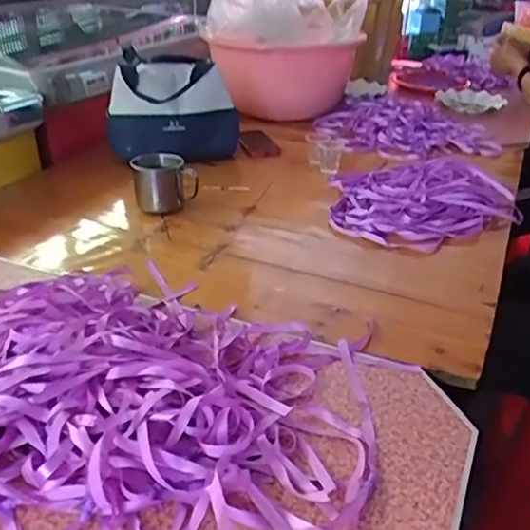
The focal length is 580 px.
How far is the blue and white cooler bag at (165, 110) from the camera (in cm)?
118.3
